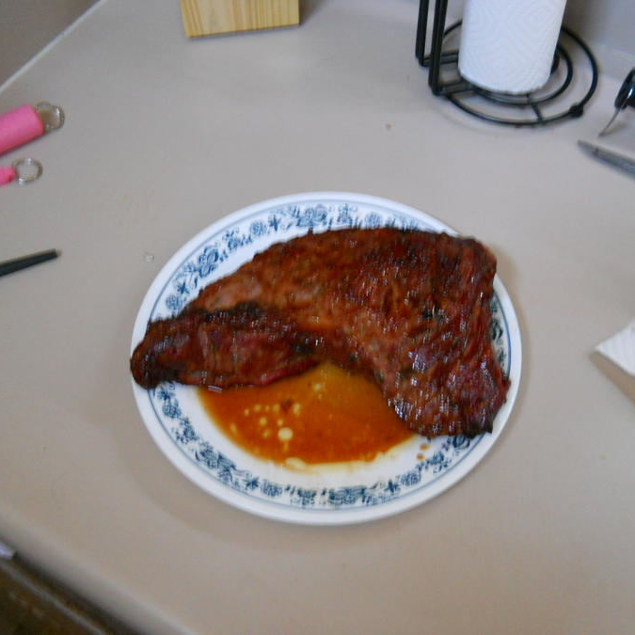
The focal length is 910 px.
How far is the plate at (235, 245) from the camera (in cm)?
61.5
